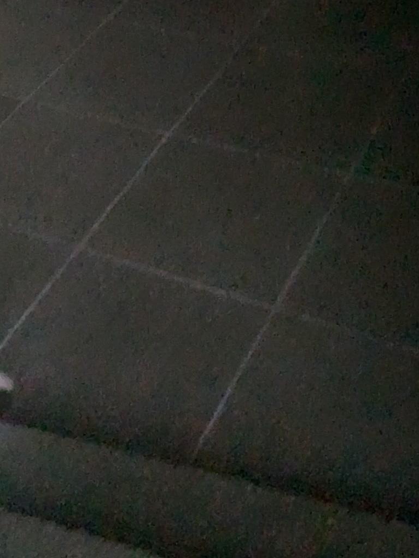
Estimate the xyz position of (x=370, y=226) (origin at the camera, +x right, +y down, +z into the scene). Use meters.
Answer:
(0.54, -0.18, 2.95)

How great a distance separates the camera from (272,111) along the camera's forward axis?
3.41 meters

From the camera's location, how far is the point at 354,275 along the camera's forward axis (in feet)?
9.20

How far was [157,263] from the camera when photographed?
114 inches

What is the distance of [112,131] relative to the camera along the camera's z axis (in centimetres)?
341

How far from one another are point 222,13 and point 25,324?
6.36 feet

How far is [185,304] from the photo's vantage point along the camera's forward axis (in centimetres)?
277

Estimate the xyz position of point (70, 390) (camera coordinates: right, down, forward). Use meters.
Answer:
(-0.41, 0.33, 2.57)

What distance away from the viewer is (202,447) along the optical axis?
240cm

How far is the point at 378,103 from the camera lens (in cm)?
341

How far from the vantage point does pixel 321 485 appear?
7.52ft

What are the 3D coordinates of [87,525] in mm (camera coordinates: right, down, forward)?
(-289, 581, 2103)

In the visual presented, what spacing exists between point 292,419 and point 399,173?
110 centimetres

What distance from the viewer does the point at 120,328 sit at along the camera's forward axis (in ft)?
8.94
